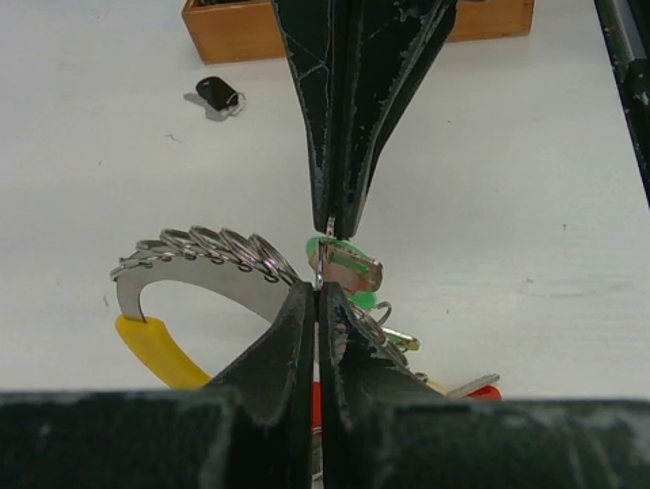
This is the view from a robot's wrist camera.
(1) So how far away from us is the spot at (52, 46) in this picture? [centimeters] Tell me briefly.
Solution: About 50.8 cm from the camera.
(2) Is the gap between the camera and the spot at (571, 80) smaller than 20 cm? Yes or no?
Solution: no
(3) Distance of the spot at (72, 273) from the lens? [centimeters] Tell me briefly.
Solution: Maybe 33.6 cm.
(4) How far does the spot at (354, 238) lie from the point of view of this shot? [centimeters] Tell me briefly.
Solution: I'd say 30.7 cm.
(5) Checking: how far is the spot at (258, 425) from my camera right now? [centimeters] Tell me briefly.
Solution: Maybe 4.0 cm.
